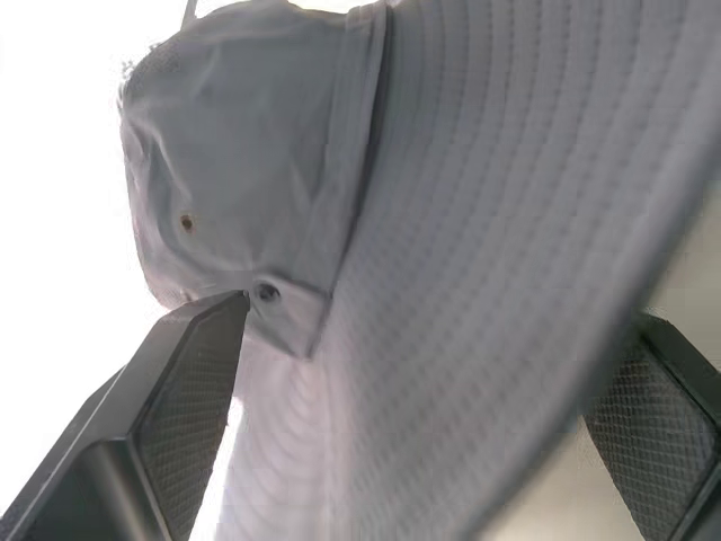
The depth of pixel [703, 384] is 63 millimeters.
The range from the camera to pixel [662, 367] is 68 millimeters.
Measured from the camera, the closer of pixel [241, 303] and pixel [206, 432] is pixel [206, 432].
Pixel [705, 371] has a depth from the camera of 66 millimeters.
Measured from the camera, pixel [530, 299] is 79 millimeters away.
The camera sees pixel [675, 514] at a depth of 65 millimeters.
